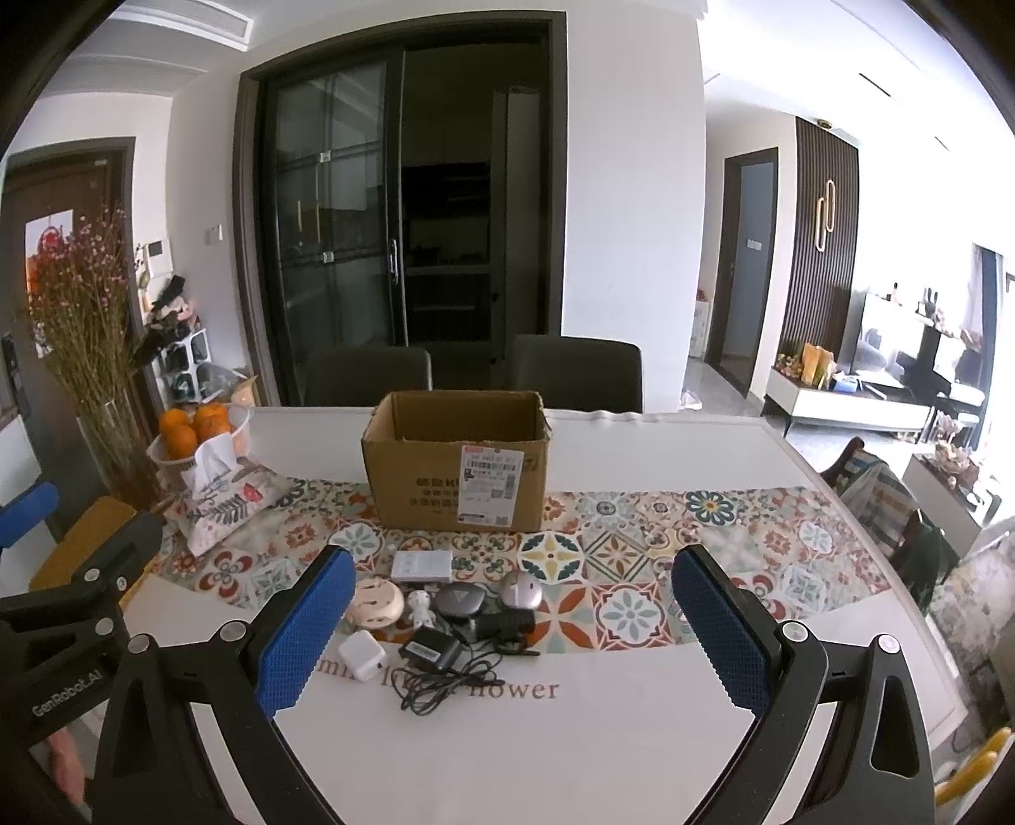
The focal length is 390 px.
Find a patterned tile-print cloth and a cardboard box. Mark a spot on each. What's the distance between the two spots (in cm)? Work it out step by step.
Patterned tile-print cloth: pixel (601, 556), depth ≈ 50.3 cm
Cardboard box: pixel (452, 459), depth ≈ 47.8 cm
Gap in the image plane ≈ 23.5 cm
Depth gap = 50.3 - 47.8 = 2.5 cm
Total distance = √(gap in the image plane² + depth gap²) = √(23.5² + 2.5²) = 23.6 cm
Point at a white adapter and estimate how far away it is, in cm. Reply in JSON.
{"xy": [361, 651], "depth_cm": 33.8}
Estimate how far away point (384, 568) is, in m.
0.478
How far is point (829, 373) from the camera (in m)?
2.034
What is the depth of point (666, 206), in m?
1.338
